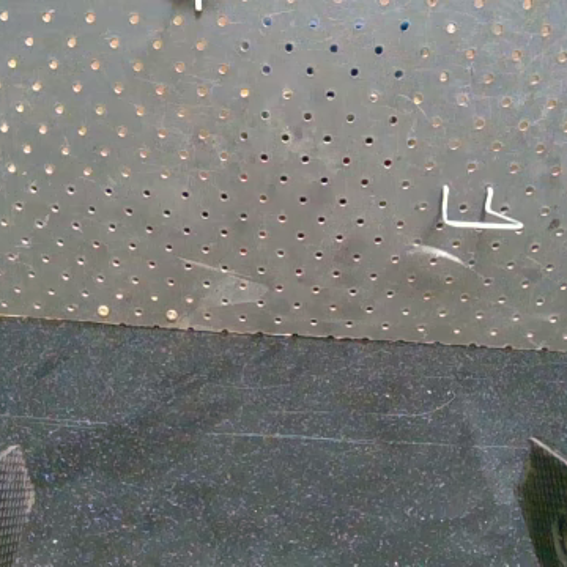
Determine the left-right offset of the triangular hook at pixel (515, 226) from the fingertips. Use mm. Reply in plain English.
The sideways correction needed to align the end effector with the triangular hook at pixel (515, 226) is 138 mm to the right.
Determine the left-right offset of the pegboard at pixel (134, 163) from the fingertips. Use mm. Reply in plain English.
The sideways correction needed to align the end effector with the pegboard at pixel (134, 163) is 100 mm to the left.
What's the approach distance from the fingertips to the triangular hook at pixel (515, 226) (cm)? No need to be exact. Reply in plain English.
The gripper's remaining advance to be level with the triangular hook at pixel (515, 226) is 23 cm.
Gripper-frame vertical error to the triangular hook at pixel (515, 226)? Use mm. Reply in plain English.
The up/down move of the end effector in its own frame that lines it up with the triangular hook at pixel (515, 226) is 30 mm down.
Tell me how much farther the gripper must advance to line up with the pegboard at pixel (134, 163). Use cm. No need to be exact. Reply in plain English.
Counting only the direction the gripper points, the pegboard at pixel (134, 163) is ahead of the jaw tips by 26 cm.
